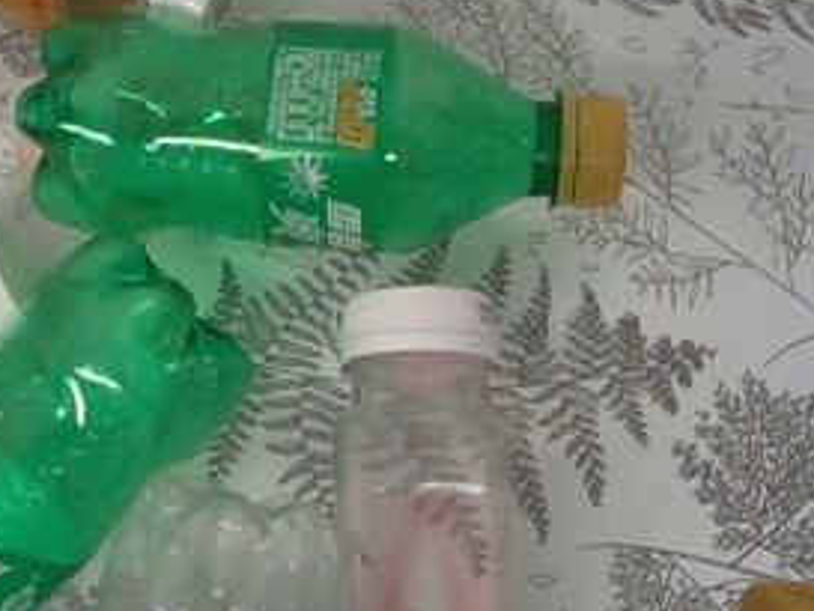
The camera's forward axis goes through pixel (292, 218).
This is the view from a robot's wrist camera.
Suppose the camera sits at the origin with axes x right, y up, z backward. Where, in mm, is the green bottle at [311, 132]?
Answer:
(5, 21, -294)
